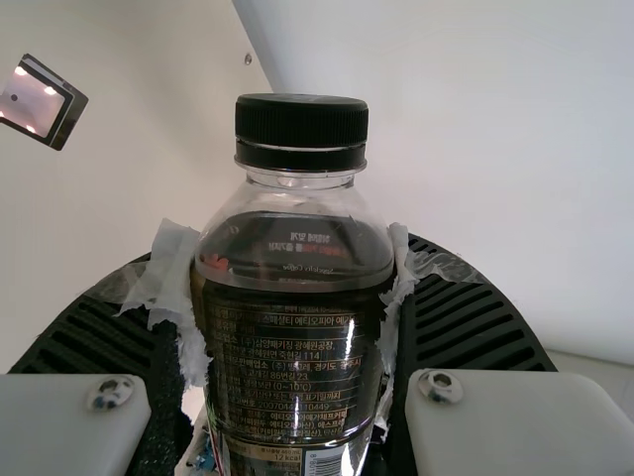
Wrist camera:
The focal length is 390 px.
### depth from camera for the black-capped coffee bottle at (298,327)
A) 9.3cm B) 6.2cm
A

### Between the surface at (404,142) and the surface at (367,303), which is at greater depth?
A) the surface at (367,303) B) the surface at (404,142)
B

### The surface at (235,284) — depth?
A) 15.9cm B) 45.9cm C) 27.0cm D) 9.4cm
D

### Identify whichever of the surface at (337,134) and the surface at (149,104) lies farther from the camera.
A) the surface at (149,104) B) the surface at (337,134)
A

